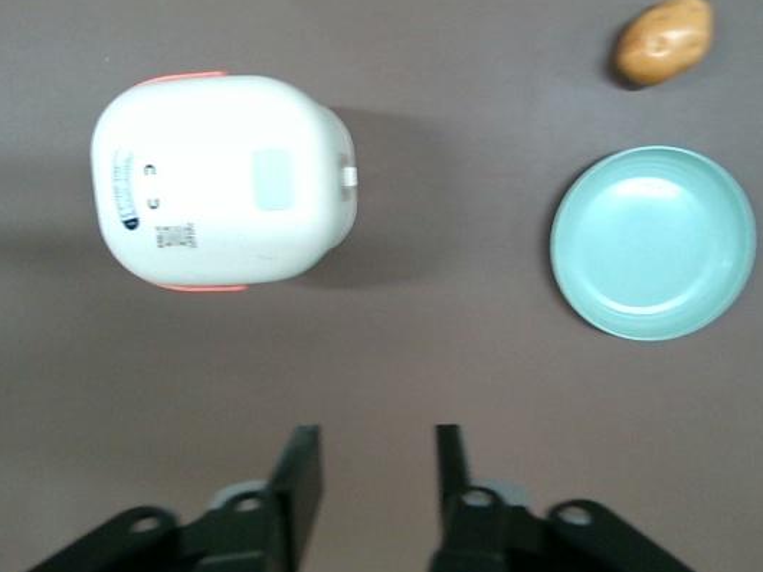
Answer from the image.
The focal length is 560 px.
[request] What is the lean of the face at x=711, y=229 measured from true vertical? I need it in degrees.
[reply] 77
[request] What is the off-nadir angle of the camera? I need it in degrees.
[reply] 14
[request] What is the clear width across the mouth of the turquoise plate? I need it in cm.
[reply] 18.5
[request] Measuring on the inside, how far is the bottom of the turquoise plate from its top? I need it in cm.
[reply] 1.4
